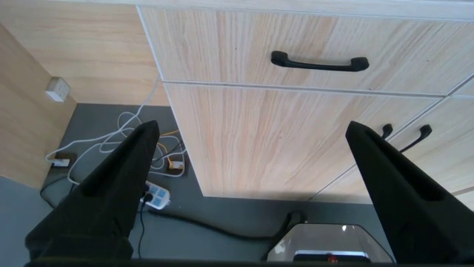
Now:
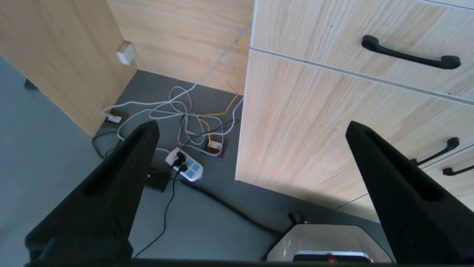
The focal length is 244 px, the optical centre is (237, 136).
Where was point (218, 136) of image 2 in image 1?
[178, 155]
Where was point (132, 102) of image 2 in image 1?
[77, 141]
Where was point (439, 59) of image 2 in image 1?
[349, 63]
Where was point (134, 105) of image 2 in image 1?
[80, 144]
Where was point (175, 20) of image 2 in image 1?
[101, 47]
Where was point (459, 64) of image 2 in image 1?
[368, 65]
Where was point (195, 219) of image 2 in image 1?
[172, 247]
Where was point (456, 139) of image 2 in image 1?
[389, 125]
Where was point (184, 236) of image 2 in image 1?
out of view
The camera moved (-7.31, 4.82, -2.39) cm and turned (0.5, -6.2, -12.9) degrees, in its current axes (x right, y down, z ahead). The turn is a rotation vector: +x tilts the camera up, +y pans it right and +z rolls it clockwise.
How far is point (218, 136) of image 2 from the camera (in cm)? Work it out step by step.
Same point in image 1: (178, 155)
Lens distortion: small
With the camera's turn undone = (178, 155) rotated by (-0.5, 6.2, 12.9) degrees = (202, 146)
Disparity in x = 202 - 218 = -16 px
Pixels from centre = 202 - 237 = -35 px
Depth = (focal length * move right - pixels from centre * move ahead) / disparity = (244 * (-7.31) - (-35) * (-2.39)) / (-16) = (-1783.64 - 83.65) / (-16) = -1867.29 / (-16) = 116.7 cm
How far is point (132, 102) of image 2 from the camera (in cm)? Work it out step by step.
Same point in image 1: (77, 141)
Lens distortion: small
With the camera's turn undone = (77, 141) rotated by (-0.5, 6.2, 12.9) degrees = (115, 112)
Disparity in x = 115 - 132 = -17 px
Pixels from centre = 115 - 237 = -122 px
Depth = (focal length * move right - pixels from centre * move ahead) / disparity = (244 * (-7.31) - (-122) * (-2.39)) / (-17) = (-1783.64 - 291.58) / (-17) = -2075.22 / (-17) = 122.1 cm
